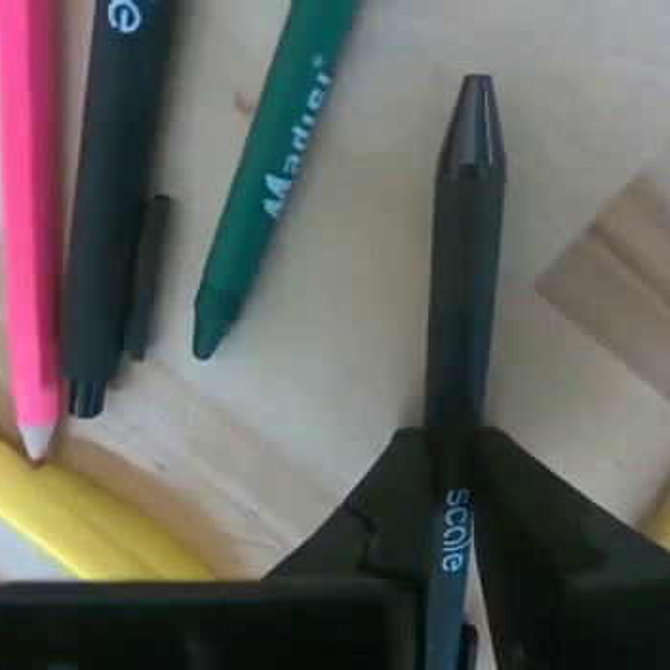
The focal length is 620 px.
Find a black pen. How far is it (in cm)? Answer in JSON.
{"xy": [118, 227], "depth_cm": 9.1}
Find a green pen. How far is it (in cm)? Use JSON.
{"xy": [303, 58], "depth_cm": 7.9}
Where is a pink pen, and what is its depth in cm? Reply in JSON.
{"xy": [29, 254], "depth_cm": 9.5}
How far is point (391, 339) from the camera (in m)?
0.099
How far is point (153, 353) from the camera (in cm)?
10.4
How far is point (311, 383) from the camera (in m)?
0.103
